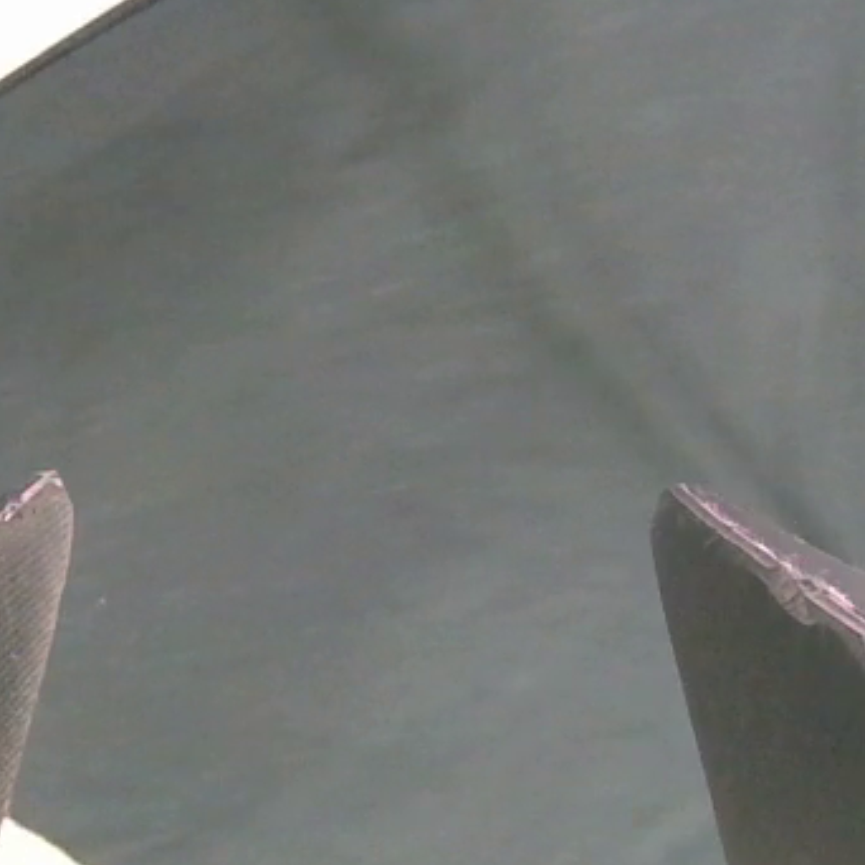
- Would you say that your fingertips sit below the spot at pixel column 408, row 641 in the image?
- no
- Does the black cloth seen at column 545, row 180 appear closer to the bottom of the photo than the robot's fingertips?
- no
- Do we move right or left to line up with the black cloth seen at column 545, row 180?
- right
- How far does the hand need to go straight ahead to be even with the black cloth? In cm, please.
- 14.7 centimetres
